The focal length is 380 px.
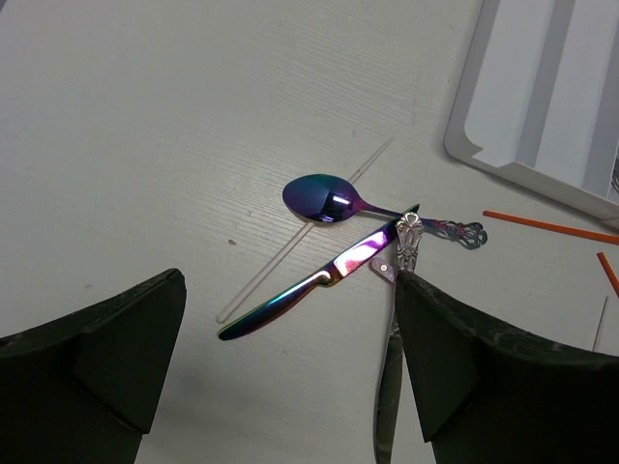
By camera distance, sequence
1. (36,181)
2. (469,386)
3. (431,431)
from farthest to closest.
(36,181) > (431,431) > (469,386)

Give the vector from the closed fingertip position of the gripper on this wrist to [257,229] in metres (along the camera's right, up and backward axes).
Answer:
(-0.034, 0.022, -0.185)

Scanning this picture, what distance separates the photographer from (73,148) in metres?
0.32

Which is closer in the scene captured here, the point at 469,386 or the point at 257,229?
the point at 469,386

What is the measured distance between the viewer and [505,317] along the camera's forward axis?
1.198 feet

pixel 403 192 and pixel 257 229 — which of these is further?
pixel 403 192

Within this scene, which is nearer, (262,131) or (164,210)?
(164,210)

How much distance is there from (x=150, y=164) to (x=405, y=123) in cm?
24.1

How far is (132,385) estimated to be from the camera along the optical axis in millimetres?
105

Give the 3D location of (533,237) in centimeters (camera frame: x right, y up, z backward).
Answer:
(23.4, -0.2, -38.0)

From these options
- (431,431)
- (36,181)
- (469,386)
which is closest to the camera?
(469,386)

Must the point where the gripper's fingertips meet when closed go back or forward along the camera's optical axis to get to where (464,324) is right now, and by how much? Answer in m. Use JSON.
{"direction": "back", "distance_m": 0.059}

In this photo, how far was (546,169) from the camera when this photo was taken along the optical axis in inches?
15.17

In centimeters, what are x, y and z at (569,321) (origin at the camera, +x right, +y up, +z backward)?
(26.8, -8.6, -37.6)

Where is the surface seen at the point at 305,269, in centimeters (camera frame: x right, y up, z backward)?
(0.3, -3.0, -33.8)

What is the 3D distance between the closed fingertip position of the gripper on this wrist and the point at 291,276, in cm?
18.6

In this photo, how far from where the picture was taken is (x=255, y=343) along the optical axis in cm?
32.3

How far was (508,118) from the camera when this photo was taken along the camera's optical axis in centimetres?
38.6

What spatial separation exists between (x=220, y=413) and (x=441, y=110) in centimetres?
34.9

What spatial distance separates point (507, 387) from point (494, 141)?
1.217 feet

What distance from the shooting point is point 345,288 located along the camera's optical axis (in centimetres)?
34.2

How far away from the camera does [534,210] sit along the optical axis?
15.11 inches

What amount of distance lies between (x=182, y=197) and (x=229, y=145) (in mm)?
63

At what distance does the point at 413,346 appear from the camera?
0.408 ft

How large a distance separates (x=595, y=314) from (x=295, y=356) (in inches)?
12.20

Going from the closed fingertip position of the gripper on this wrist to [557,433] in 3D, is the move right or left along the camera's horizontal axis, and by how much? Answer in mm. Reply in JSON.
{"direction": "right", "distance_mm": 45}

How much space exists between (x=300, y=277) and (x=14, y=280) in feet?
0.75
